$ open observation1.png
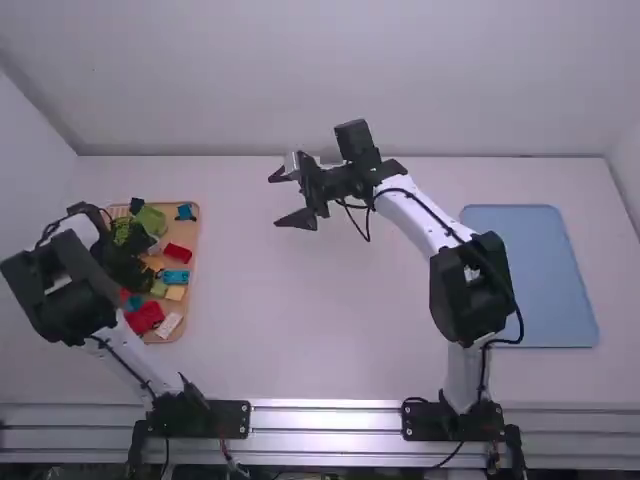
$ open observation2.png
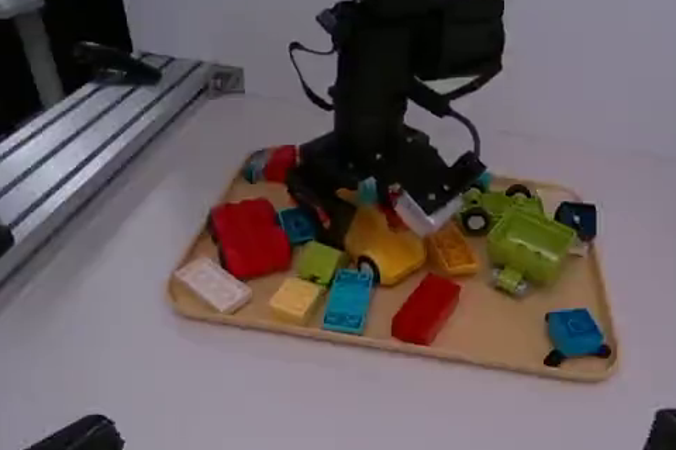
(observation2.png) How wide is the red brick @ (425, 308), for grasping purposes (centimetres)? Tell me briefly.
Close to 3.5 cm.
